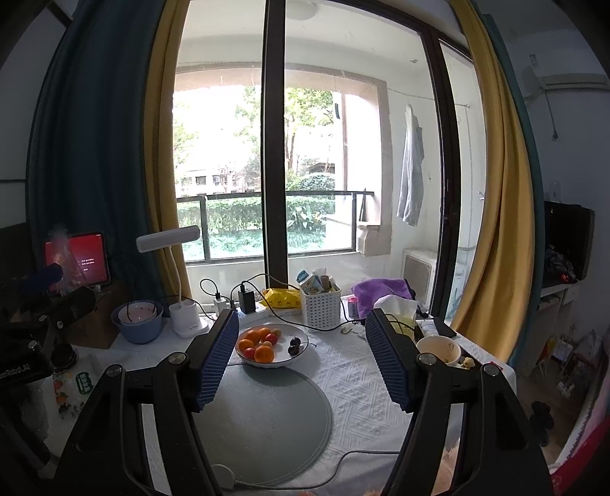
- Depth estimate for the desk lamp, please.
Options: 106 centimeters | 61 centimeters
- 61 centimeters
- Could you check which is nearer to the camera, the white basket or the yellow packet?
Options: the white basket | the yellow packet
- the white basket
- How wide is the white basket where the fingers would close on it?
Options: 14 centimeters | 10 centimeters | 20 centimeters
- 10 centimeters
- Distance between the mat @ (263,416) and the white basket @ (320,303) please
Options: 68 centimeters | 33 centimeters
- 33 centimeters
